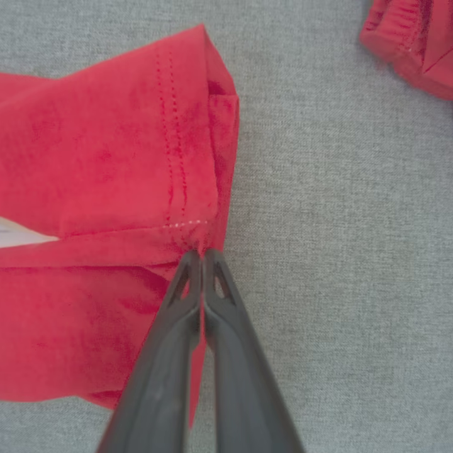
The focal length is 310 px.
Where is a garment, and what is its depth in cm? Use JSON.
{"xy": [61, 156], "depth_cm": 11.5}
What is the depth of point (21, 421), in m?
0.14
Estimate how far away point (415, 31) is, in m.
0.12
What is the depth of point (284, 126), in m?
0.14
